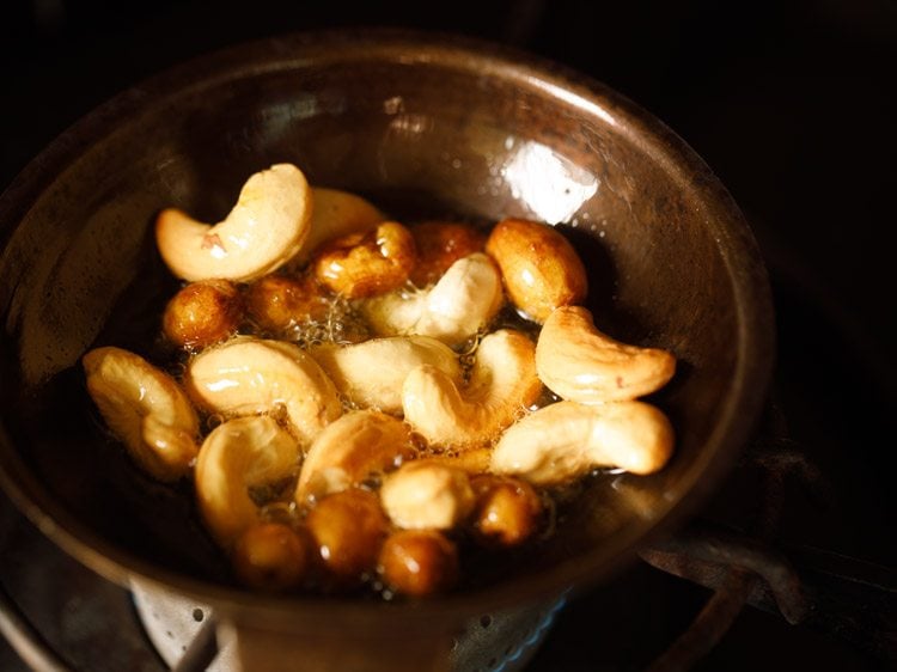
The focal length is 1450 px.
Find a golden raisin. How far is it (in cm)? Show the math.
Location: (202, 313)
Edges: (165, 333), (239, 295)
Apparent span = sqrt((239 - 165)^2 + (333 - 295)^2) = 83 px
Physical span: about 1.2 cm
Depth = focal length * physical span / apparent span = 1450 * 1.2 / 83 = 21.0 cm
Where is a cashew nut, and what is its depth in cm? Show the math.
Location: (584, 441)
Edges: (493, 451), (672, 432)
Apparent span = sqrt((672 - 493)^2 + (451 - 432)^2) = 180 px
Physical span: about 2.5 cm
Depth = focal length * physical span / apparent span = 1450 * 2.5 / 180 = 20.1 cm
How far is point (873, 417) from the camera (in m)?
0.28
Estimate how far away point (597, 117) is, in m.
0.23
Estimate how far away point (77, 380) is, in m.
0.21
